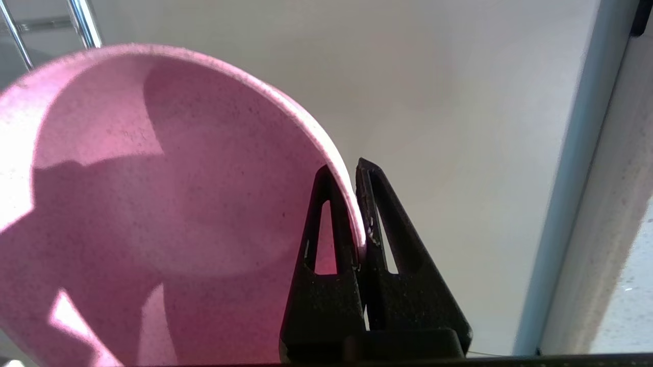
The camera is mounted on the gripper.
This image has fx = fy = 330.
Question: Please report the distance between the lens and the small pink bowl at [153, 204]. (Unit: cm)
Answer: 16.8 cm

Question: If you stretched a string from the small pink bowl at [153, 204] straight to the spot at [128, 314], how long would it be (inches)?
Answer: 2.2 in

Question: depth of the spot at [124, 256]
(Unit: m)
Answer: 0.166 m

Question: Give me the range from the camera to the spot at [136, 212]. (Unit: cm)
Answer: 16.6 cm

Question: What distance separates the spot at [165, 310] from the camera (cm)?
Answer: 17.1 cm

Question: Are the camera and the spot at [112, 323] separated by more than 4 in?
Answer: Yes

